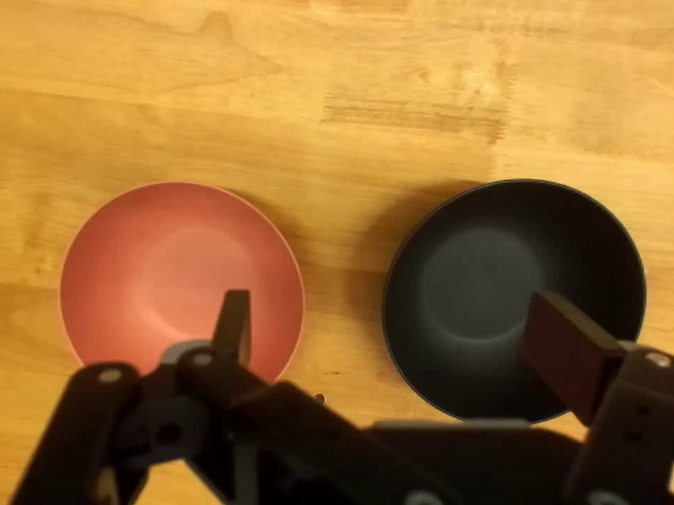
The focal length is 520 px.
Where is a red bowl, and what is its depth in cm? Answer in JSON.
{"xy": [170, 263], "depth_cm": 41.2}
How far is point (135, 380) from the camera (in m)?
0.107
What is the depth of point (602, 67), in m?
0.370
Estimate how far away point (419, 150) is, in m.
0.387
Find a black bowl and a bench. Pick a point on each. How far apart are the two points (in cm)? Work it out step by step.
Black bowl: pixel (482, 280), depth ≈ 40.2 cm
Bench: pixel (232, 106), depth ≈ 38.6 cm
Gap in the image plane ≈ 23.4 cm
Depth gap = 40.2 − 38.6 = 1.6 cm
Distance = √(gap in the image plane² + depth gap²) = √(23.4² + 1.6²) = 23.5 cm
